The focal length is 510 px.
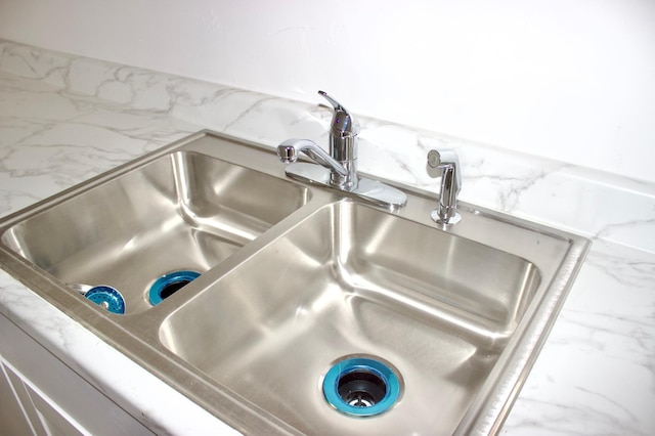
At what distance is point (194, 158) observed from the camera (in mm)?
1154

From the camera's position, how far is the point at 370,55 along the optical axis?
99 centimetres

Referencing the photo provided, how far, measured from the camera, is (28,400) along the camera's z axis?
0.88m

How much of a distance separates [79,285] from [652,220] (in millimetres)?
981

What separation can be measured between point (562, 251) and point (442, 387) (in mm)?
290

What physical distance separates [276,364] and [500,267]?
401 millimetres

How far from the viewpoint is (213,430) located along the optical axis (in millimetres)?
530

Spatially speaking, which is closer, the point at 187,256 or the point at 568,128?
the point at 568,128

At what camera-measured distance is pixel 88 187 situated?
101 cm

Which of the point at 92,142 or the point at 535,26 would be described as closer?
the point at 535,26

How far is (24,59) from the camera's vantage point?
5.34 feet

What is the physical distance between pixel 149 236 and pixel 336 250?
417 mm

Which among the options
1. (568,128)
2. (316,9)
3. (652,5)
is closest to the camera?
(652,5)

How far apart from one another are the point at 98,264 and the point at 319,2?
26.7 inches

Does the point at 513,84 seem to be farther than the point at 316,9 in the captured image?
No

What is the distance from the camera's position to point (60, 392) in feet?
2.45

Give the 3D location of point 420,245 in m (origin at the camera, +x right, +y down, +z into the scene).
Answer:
(0.17, 0.05, 0.92)

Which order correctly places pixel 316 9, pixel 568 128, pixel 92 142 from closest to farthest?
pixel 568 128 < pixel 316 9 < pixel 92 142

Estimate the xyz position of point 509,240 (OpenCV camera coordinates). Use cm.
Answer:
(30, 4, 86)

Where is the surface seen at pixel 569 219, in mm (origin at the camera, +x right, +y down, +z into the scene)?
(405, 3, 858)

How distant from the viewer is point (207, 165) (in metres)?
1.14

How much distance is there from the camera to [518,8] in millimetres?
807

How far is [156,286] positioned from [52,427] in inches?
11.4
